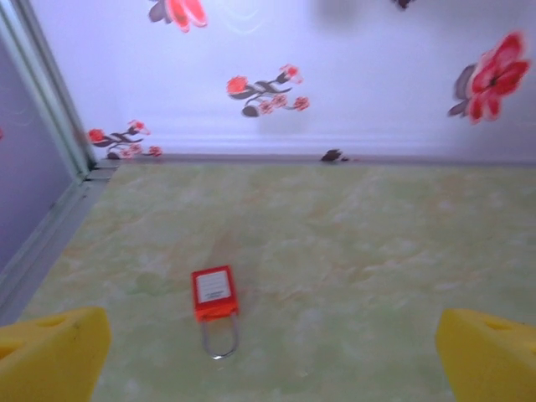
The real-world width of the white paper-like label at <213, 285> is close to 0.03 metres.
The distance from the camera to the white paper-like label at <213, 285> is 0.31 metres.
